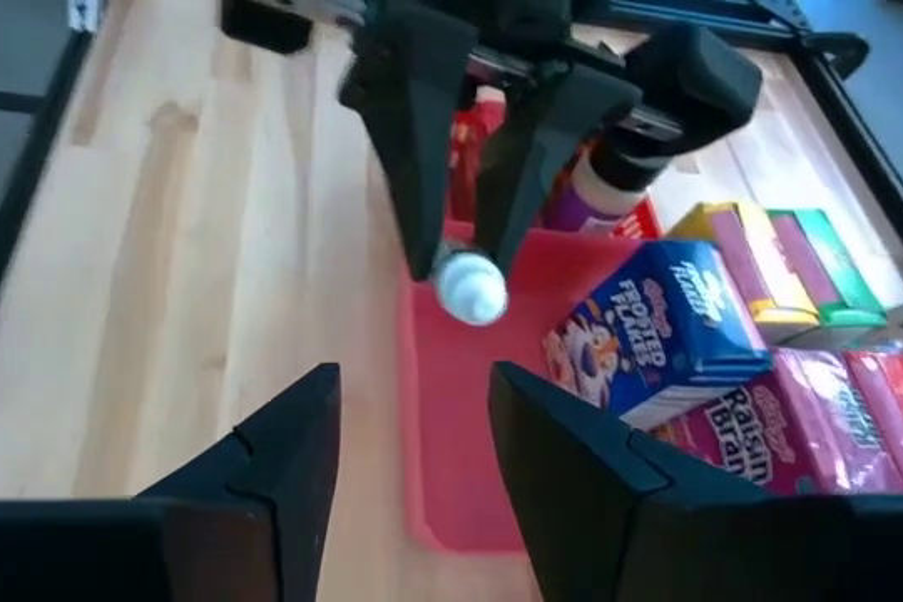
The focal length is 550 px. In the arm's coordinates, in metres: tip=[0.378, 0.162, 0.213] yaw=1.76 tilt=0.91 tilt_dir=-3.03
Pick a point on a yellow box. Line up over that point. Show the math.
Yellow box: pixel (733, 224)
Spot straight below the gripper: (358, 541)
Offset right in the image ≈ 0.186 m
Offset up in the image ≈ 0.137 m
Image right, in the arm's axes = (cos(yaw), sin(yaw)) = (cos(1.76), sin(1.76)) = (-0.188, 0.982)
Image up, in the arm's axes = (-sin(yaw), cos(yaw)) = (-0.982, -0.188)
Move = offset right × image right + offset up × image up = 0.186 × (-0.188, 0.982) + 0.137 × (-0.982, -0.188) = (-0.170, 0.157) m
New position = tip + move = (0.378, 0.162) + (-0.170, 0.157) = (0.208, 0.319) m
Distance to move = √((-0.170)² + 0.157²) = 0.231 m
Lined up before the move (within 0.02 m)? 0.231 ≥ 0.02, so no
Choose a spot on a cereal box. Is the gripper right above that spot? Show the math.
Cereal box: pixel (654, 348)
Spot straight below the gripper: (358, 541)
Offset right in the image ≈ 0.139 m
Offset up in the image ≈ 0.075 m
Image right, in the arm's axes = (cos(yaw), sin(yaw)) = (cos(1.76), sin(1.76)) = (-0.188, 0.982)
Image up, in the arm's axes = (-sin(yaw), cos(yaw)) = (-0.982, -0.188)
Move = offset right × image right + offset up × image up = 0.139 × (-0.188, 0.982) + 0.075 × (-0.982, -0.188) = (-0.100, 0.122) m
New position = tip + move = (0.378, 0.162) + (-0.100, 0.122) = (0.278, 0.284) m
Distance to move = √((-0.100)² + 0.122²) = 0.158 m
Lined up (within 0.02 m)? 0.158 ≥ 0.02, so no
